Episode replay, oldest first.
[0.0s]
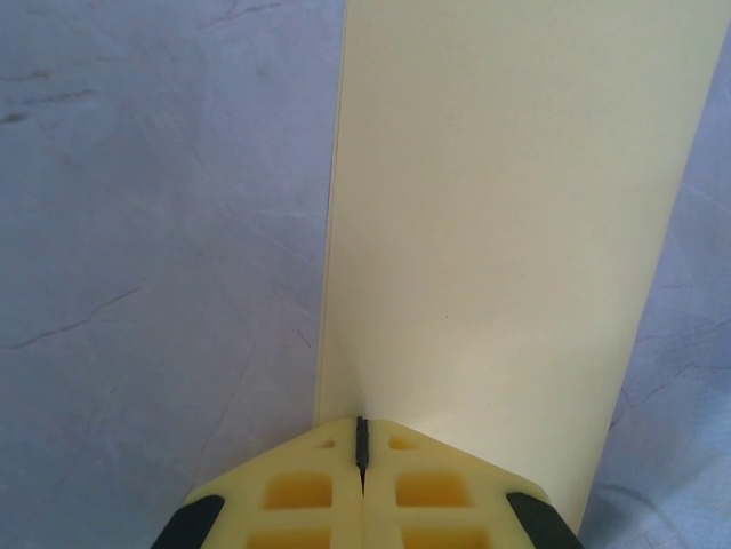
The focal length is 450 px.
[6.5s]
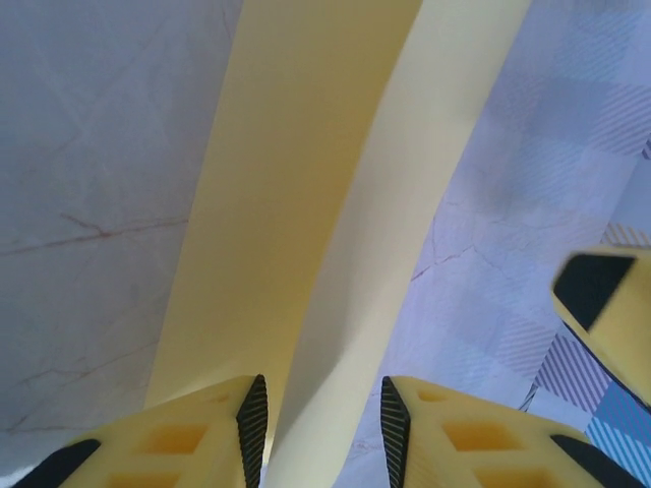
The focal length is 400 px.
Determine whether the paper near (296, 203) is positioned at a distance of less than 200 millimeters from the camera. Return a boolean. True
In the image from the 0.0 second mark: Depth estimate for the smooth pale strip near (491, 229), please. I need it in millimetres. I'd say 96 millimeters.
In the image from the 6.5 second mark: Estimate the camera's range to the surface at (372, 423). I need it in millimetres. Roughly 192 millimeters from the viewpoint.
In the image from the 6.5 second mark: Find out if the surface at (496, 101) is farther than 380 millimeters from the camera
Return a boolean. False
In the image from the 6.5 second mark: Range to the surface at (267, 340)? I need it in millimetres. The camera is 112 millimeters from the surface at (267, 340).
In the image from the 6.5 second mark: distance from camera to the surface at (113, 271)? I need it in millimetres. Maybe 74 millimeters.
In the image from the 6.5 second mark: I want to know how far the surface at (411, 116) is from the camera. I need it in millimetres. Its depth is about 121 millimeters.
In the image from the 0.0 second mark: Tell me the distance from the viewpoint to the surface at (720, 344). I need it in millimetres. Approximately 175 millimeters.
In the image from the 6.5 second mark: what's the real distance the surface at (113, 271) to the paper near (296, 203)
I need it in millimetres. My estimate is 45 millimeters.
